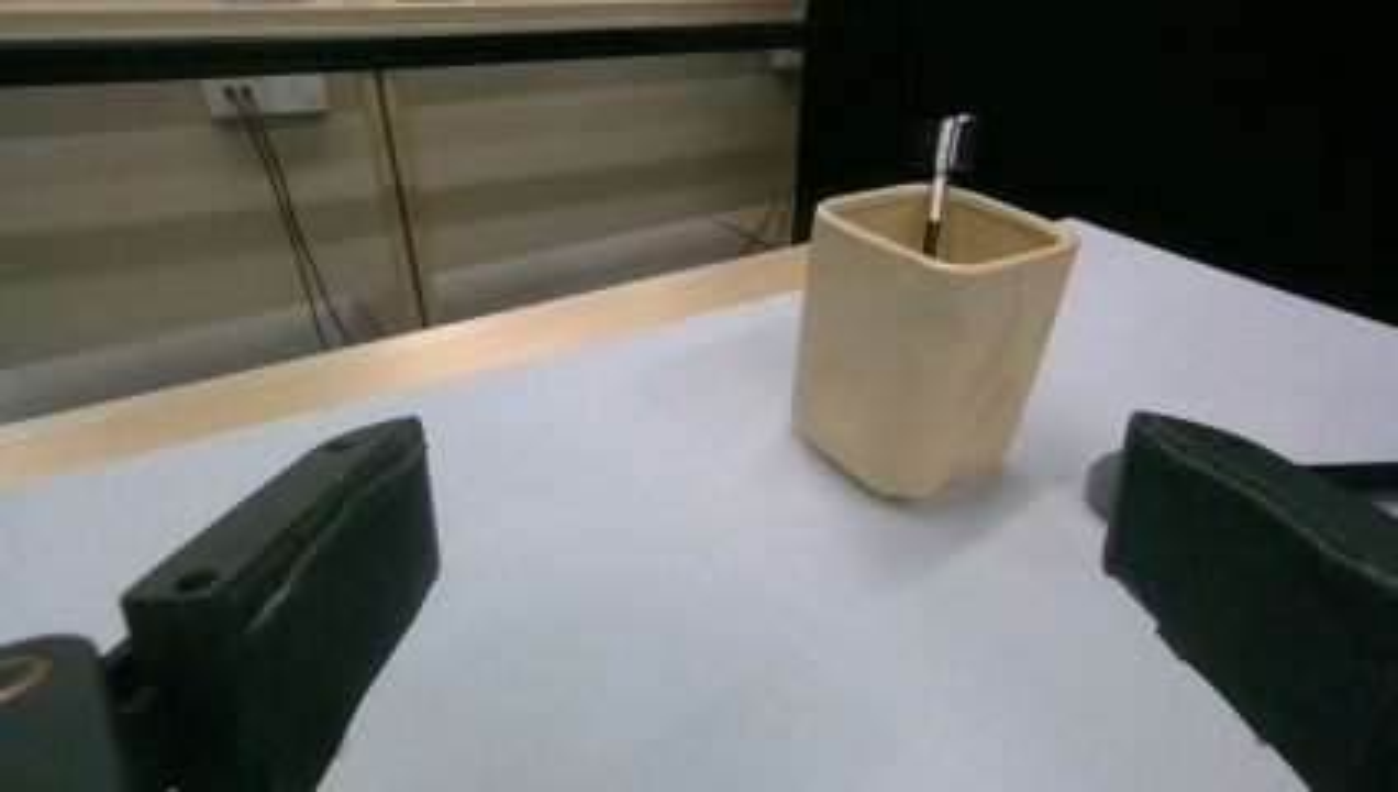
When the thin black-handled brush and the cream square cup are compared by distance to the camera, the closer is the cream square cup.
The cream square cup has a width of 0.097 meters.
